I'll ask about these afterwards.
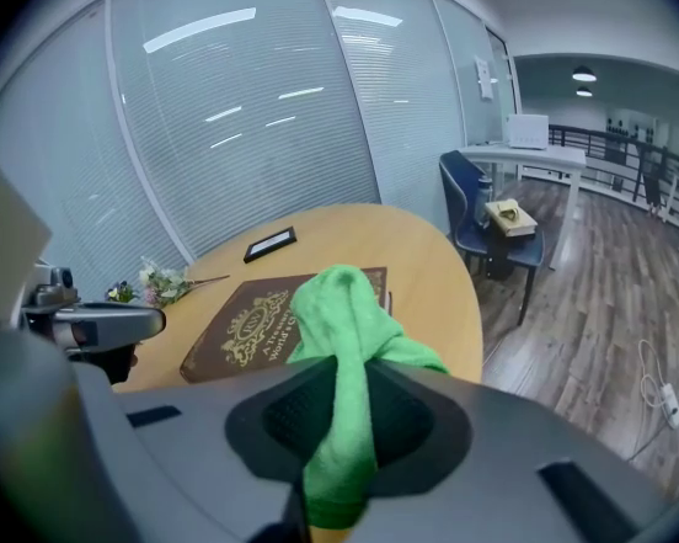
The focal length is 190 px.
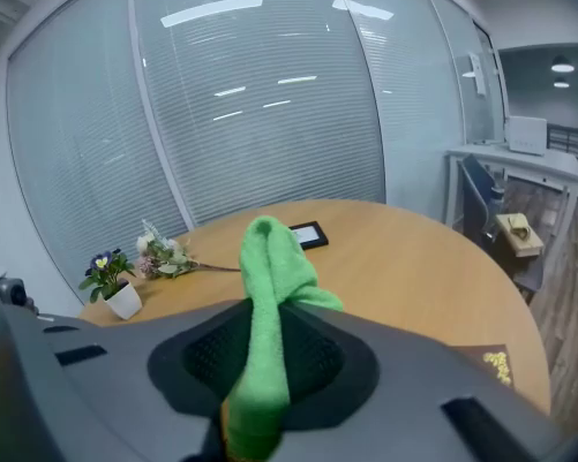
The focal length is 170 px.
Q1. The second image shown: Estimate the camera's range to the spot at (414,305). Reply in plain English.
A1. About 0.214 m.

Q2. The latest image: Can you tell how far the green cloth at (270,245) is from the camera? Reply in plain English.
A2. Depth: 0.116 m.

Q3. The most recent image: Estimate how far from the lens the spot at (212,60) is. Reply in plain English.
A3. About 0.483 m from the camera.

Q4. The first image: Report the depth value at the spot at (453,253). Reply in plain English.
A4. About 0.255 m from the camera.

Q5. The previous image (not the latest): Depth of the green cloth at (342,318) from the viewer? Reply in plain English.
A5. Depth: 0.112 m.

